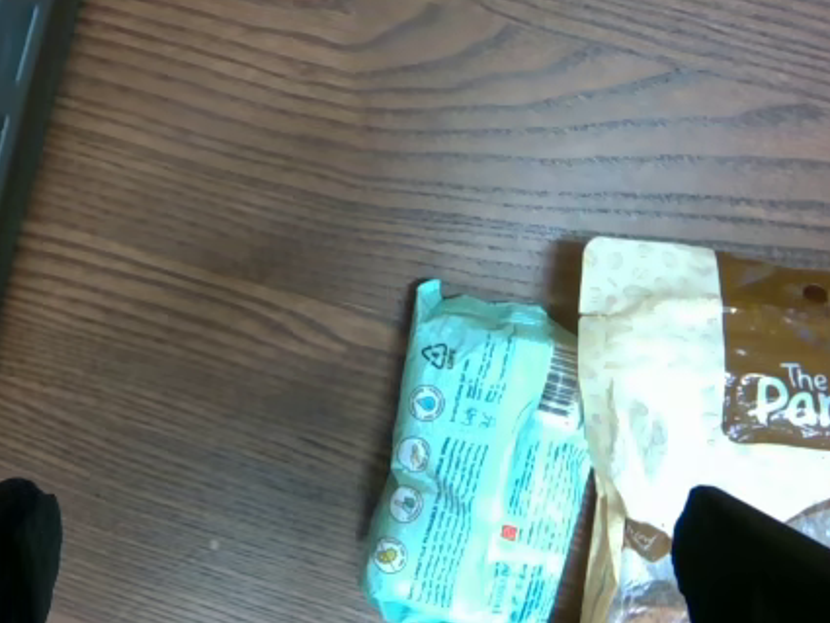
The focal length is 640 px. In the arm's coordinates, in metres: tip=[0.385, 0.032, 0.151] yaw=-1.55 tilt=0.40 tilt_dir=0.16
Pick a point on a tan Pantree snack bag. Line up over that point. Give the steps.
Tan Pantree snack bag: pixel (782, 379)
Spot straight below the gripper: (378, 355)
Offset right in the picture ≈ 0.125 m
Offset up in the picture ≈ 0.003 m
Picture right, in the arm's axes = (cos(yaw), sin(yaw)) = (cos(-1.55), sin(-1.55)) = (0.021, -1.000)
Picture up, in the arm's axes = (-sin(yaw), cos(yaw)) = (1.000, 0.021)
Move = offset right * picture right + offset up * picture up = 0.125 * (0.021, -1.000) + 0.003 * (1.000, 0.021) = (0.006, -0.125) m
Target = tip + move = (0.385, 0.032) + (0.006, -0.125) = (0.391, -0.093) m
Distance to move = sqrt(0.006^2 + (-0.125)^2) = 0.125 m
Lined up before moving (within 0.02 m)? 0.125 >= 0.02, so no
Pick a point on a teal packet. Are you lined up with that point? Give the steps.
Teal packet: pixel (479, 508)
Spot straight below the gripper: (378, 355)
Offset right in the picture ≈ 0.037 m
Offset up in the picture ≈ -0.050 m
Picture right, in the arm's axes = (cos(yaw), sin(yaw)) = (cos(-1.55), sin(-1.55)) = (0.021, -1.000)
Picture up, in the arm's axes = (-sin(yaw), cos(yaw)) = (1.000, 0.021)
Move = offset right * picture right + offset up * picture up = 0.037 * (0.021, -1.000) + (-0.050) * (1.000, 0.021) = (-0.049, -0.038) m
Target = tip + move = (0.385, 0.032) + (-0.049, -0.038) = (0.336, -0.006) m
Distance to move = sqrt((-0.049)^2 + (-0.038)^2) = 0.062 m
Lined up (within 0.02 m)? 0.062 >= 0.02, so no
